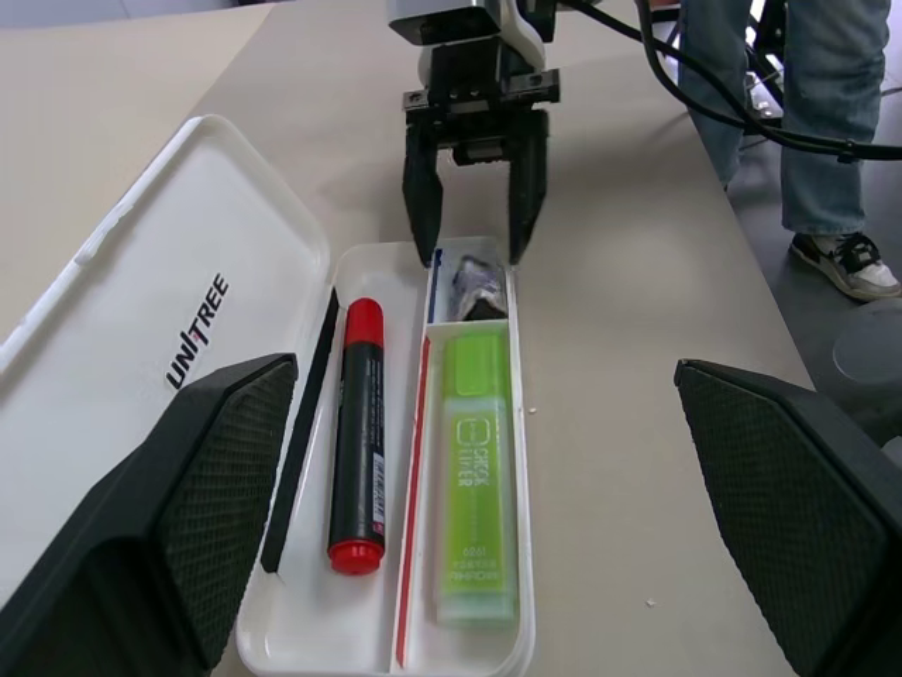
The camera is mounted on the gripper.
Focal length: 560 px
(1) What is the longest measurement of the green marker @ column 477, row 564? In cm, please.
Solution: Approximately 11.8 centimeters
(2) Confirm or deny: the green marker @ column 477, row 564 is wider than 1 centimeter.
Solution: Yes
